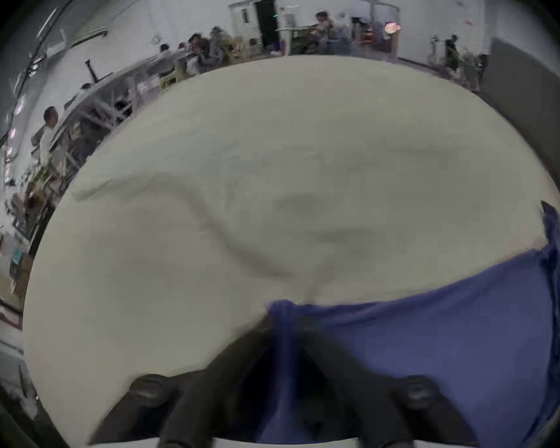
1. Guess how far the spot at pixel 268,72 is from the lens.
About 45.5 cm.
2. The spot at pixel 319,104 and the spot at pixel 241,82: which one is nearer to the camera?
The spot at pixel 319,104.
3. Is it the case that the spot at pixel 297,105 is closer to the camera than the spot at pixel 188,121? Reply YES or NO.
YES.
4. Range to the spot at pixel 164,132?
About 32.4 cm.
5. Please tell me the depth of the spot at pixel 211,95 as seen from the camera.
About 40.5 cm.
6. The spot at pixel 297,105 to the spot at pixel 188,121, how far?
About 22.9 cm.
